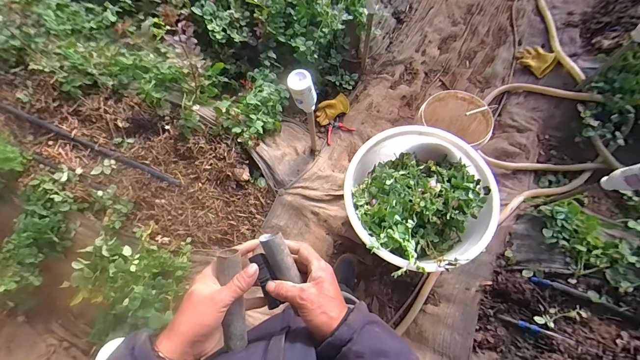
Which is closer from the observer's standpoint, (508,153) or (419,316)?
(419,316)

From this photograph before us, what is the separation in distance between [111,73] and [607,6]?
2.35 meters

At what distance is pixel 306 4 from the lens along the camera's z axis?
4.437ft

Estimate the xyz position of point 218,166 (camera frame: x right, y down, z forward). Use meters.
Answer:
(-0.414, -0.057, 1.144)

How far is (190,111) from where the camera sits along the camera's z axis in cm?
113.3

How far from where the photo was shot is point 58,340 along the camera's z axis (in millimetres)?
1170

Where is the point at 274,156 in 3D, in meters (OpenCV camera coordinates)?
(-0.206, -0.106, 1.277)

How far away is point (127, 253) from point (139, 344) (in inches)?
33.85

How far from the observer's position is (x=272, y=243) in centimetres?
37.6

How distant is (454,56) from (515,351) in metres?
1.41

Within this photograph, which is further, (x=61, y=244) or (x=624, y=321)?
(x=61, y=244)

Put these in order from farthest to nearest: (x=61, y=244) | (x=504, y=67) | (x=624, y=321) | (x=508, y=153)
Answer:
(x=504, y=67)
(x=508, y=153)
(x=61, y=244)
(x=624, y=321)

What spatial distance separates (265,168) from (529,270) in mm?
1105

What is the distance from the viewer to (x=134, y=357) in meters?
0.29

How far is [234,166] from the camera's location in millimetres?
1152

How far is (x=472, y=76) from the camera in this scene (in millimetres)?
1522

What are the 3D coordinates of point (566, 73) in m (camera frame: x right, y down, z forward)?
(1.157, -0.500, 1.325)

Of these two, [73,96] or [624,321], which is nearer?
[624,321]

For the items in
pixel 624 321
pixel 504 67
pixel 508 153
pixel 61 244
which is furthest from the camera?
pixel 504 67

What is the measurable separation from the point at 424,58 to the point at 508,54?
443 mm

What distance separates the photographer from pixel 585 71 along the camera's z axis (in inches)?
49.67

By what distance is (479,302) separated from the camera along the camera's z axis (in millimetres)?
1104

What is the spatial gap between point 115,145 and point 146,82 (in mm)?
301
